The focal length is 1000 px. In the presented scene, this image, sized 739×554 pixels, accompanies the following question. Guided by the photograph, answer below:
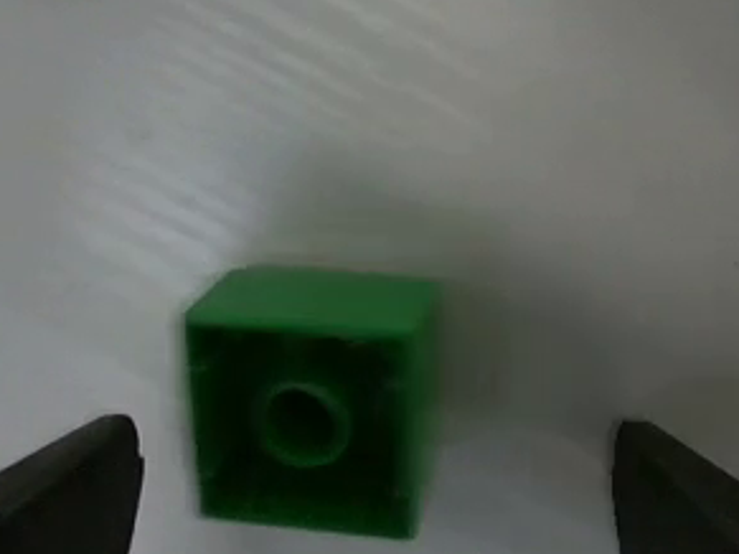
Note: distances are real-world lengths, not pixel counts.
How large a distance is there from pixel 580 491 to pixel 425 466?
0.025m

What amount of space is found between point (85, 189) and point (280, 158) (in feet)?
0.105

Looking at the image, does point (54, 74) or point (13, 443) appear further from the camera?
point (13, 443)

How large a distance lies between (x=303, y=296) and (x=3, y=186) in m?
0.053

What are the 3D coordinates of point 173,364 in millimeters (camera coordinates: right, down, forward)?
(-31, 14, 161)

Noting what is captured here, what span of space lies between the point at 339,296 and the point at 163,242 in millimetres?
31

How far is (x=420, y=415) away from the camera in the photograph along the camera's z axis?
0.142 meters

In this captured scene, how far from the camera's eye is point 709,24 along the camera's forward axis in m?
0.125

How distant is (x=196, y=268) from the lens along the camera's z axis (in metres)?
0.154

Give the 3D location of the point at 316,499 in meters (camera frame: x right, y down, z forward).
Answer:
(-0.008, 0.032, 0.142)

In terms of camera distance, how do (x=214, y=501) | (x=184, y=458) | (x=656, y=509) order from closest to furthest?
(x=656, y=509)
(x=214, y=501)
(x=184, y=458)

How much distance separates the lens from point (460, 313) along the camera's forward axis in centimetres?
14.6

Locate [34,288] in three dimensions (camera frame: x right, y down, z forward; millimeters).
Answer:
(-54, 2, 162)

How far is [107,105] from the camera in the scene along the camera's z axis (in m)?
0.148

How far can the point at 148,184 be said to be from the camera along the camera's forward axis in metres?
0.151

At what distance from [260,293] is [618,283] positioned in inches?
1.98

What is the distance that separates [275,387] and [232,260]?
0.024m

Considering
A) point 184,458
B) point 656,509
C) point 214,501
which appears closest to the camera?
point 656,509

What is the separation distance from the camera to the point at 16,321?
165 millimetres

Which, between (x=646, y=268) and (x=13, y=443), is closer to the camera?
(x=646, y=268)

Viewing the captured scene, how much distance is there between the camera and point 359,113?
0.459 feet

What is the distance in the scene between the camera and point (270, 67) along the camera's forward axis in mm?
141
